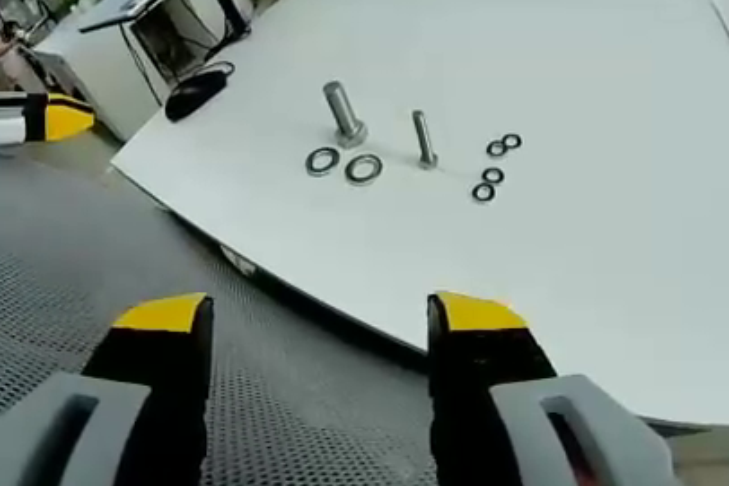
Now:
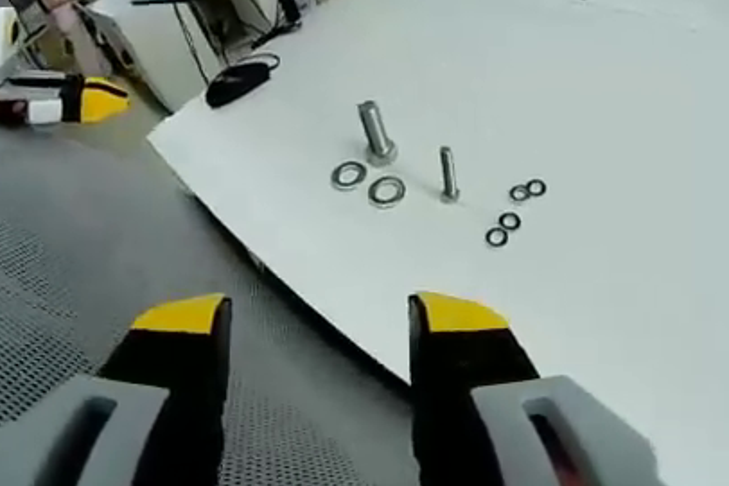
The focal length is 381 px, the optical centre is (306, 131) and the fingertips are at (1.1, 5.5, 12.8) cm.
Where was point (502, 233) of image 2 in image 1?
[488, 187]
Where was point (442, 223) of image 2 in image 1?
[424, 190]
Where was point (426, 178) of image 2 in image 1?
[401, 149]
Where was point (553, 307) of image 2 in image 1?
[552, 251]
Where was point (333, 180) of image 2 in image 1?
[307, 167]
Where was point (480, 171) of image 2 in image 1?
[453, 133]
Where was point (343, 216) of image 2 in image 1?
[322, 200]
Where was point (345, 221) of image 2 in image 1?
[325, 205]
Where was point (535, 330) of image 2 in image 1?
[539, 277]
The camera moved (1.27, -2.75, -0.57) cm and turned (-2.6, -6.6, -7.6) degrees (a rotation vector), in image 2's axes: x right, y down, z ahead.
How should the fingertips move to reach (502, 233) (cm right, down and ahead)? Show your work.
In image 1: (488, 187)
Lens distortion: too large to triangulate
Depth ≈ 27.1 cm
Right of the camera ≈ 15.9 cm
Down from the camera ≈ 8.3 cm
Offset = (right, down, depth) − fingertips = (15.9, 8.3, 27.1) − (1.1, 5.5, 12.8) = (14.8, 2.8, 14.3) cm
Between the fingers? no
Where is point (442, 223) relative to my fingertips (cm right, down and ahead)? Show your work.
In image 1: (424, 190)
Lens distortion: too large to triangulate
Depth ≈ 30.2 cm
Right of the camera ≈ 11.5 cm
Down from the camera ≈ 7.8 cm
Offset = (right, down, depth) − fingertips = (11.5, 7.8, 30.2) − (1.1, 5.5, 12.8) = (10.4, 2.3, 17.4) cm
Between the fingers? no
